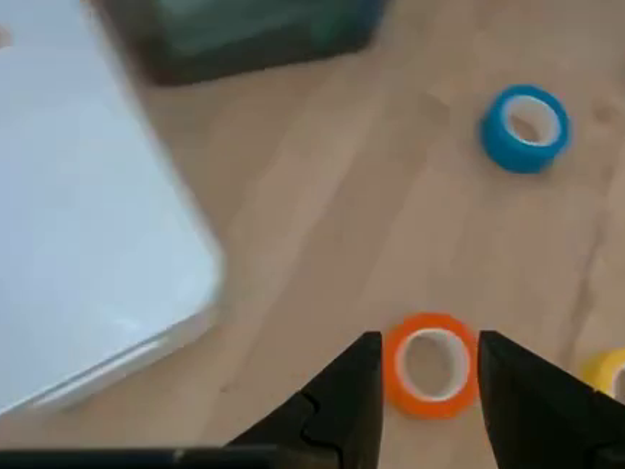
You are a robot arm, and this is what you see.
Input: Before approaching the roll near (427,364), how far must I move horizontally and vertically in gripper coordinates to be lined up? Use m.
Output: right 0.017 / down 0.106
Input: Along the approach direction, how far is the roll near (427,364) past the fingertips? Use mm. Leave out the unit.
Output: 164
